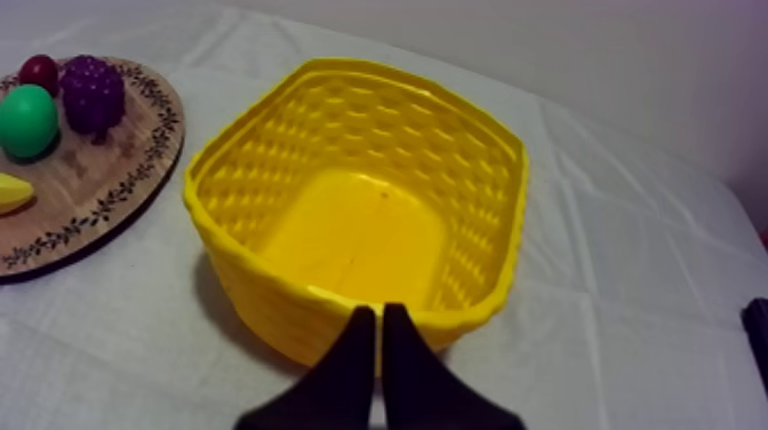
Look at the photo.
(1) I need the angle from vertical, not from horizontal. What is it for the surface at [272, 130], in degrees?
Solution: Around 14 degrees
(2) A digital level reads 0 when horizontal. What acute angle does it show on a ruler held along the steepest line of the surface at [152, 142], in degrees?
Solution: Around 7 degrees
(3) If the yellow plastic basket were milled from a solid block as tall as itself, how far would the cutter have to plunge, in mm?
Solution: Around 101 millimeters
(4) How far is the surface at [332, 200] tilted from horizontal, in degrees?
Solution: Around 2 degrees
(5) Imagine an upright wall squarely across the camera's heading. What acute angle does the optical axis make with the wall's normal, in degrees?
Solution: Around 45 degrees
